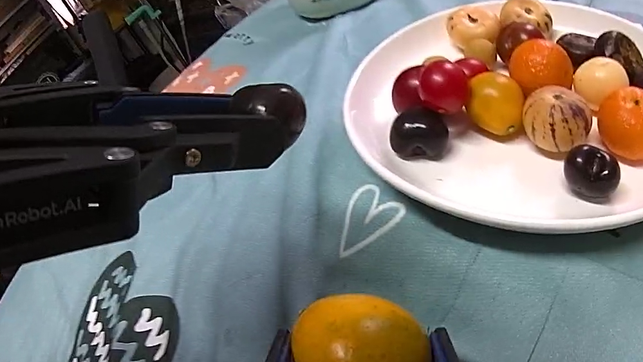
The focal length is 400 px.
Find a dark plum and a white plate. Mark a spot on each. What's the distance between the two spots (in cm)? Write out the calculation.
Dark plum: pixel (418, 131), depth ~ 22.3 cm
White plate: pixel (485, 180), depth ~ 21.9 cm
Gap across the image ~ 4.8 cm
Depth gap = 22.3 - 21.9 = 0.4 cm
Distance = sqrt(gap across the image**2 + depth gap**2) = sqrt(4.8**2 + 0.4**2) = 4.8 cm
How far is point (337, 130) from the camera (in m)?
0.291
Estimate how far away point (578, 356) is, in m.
0.155
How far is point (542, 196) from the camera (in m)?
0.201
